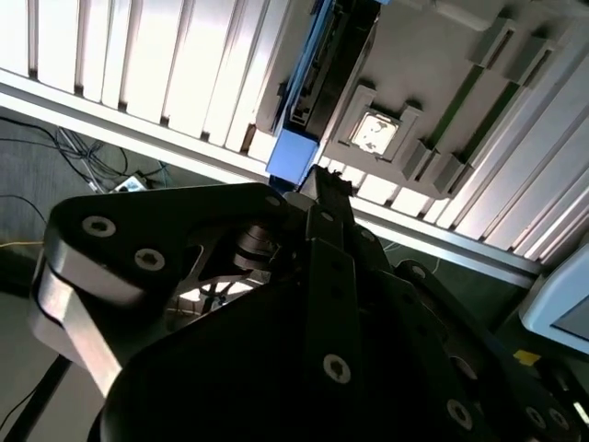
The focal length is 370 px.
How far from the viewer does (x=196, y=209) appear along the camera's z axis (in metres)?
0.09

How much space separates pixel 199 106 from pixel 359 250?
0.871 ft

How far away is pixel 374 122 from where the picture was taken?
0.32 metres

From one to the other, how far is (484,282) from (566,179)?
48.23 inches

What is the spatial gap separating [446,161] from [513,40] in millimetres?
109

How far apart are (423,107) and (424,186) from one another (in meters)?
0.08

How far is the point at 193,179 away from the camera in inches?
50.76

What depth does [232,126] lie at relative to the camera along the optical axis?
34.3 cm

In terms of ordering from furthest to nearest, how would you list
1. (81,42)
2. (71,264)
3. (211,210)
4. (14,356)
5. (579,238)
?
(14,356) → (579,238) → (81,42) → (211,210) → (71,264)

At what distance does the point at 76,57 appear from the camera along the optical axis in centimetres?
31.2

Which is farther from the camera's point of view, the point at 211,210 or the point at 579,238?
the point at 579,238

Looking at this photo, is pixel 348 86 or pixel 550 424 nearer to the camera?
pixel 550 424

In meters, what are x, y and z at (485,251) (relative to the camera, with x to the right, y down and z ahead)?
(0.219, 0.037, 0.413)

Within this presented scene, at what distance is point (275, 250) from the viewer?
0.373 feet

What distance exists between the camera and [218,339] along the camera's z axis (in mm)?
69

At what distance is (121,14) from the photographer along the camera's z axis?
0.29 m

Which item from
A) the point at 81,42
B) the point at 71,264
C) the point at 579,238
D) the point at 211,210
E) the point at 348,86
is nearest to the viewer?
the point at 71,264

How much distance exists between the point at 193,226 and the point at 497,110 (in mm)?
315

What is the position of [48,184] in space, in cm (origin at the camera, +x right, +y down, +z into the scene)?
(-88.8, -12.6, 130.8)

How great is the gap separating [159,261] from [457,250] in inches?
15.92

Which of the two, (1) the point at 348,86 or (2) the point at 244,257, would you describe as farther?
(1) the point at 348,86

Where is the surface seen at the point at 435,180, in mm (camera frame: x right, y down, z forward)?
(139, -37, 353)

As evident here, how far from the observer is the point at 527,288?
441 millimetres
